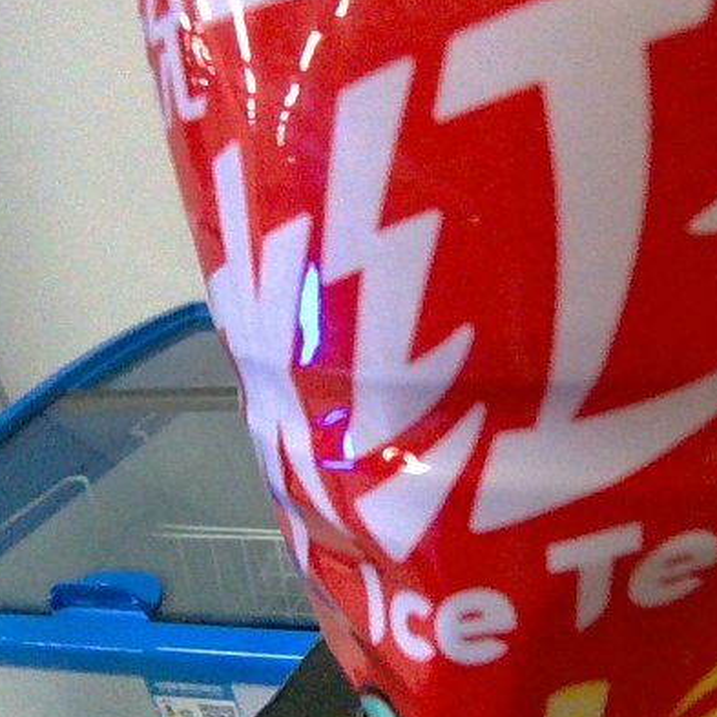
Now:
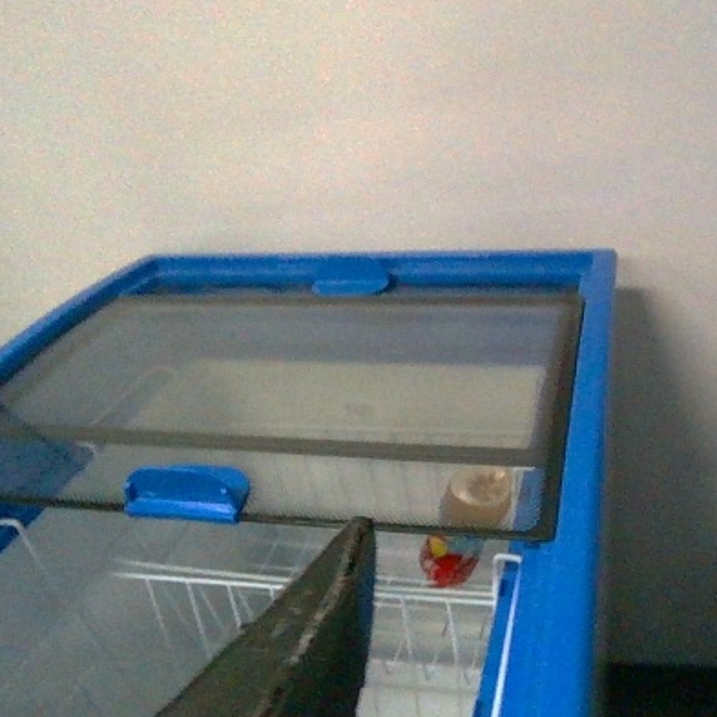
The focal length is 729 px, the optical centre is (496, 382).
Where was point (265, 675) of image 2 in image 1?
on the gripper
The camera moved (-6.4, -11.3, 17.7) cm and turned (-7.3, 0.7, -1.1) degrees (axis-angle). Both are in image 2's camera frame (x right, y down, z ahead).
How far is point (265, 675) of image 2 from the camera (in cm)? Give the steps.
Same point in image 1: it moves with the camera, so can't triangulate
Estimated depth ≈ 7.0 cm
